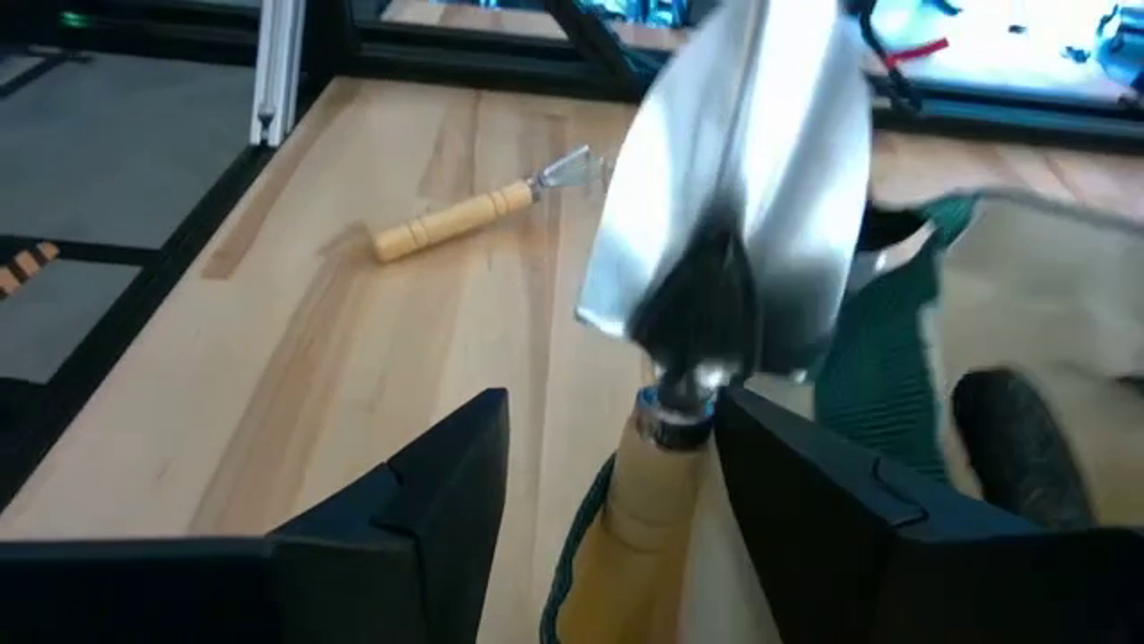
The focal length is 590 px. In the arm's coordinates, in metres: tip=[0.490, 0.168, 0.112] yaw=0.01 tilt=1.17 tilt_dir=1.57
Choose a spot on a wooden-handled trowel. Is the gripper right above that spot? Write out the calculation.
Wooden-handled trowel: at (726, 197)
Where the gripper would land: (589, 638)
Offset right in the image ≈ 0.014 m
Offset up in the image ≈ 0.016 m
Image right, in the arm's axes = (cos(yaw), sin(yaw)) = (cos(0.01), sin(0.01)) = (1.000, 0.010)
Image up, in the arm's axes = (-sin(yaw), cos(yaw)) = (-0.010, 1.000)
Move = offset right * image right + offset up * image up = 0.014 * (1.000, 0.010) + 0.016 * (-0.010, 1.000) = (0.014, 0.016) m
New position = tip + move = (0.490, 0.168) + (0.014, 0.016) = (0.504, 0.184) m
Distance to move = sqrt(0.014^2 + 0.016^2) = 0.021 m
Lined up (within 0.02 m)? 0.021 >= 0.02, so no
